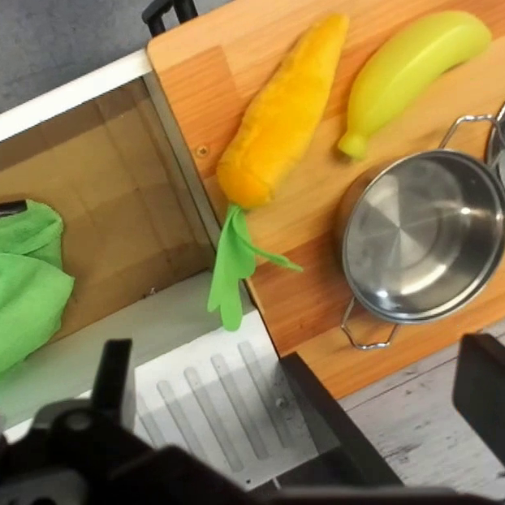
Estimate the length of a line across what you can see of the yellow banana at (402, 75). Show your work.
Physical size ≈ 3.3 cm
Endpoints: (379, 49), (419, 94)
Size in pixels = √((419 - 379)² + (94 - 49)²) = 60 px
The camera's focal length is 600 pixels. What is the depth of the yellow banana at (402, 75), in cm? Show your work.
Distance = focal length × physical size / size in pixels = 600 × 3.3 / 60 = 33.0 cm
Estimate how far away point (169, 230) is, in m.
0.429
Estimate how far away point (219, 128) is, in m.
0.319
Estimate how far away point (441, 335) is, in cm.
38.6
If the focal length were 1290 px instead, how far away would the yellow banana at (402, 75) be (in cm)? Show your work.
Distance = focal length × physical size / size in pixels = 1290 × 3.3 / 60 = 71.0 cm
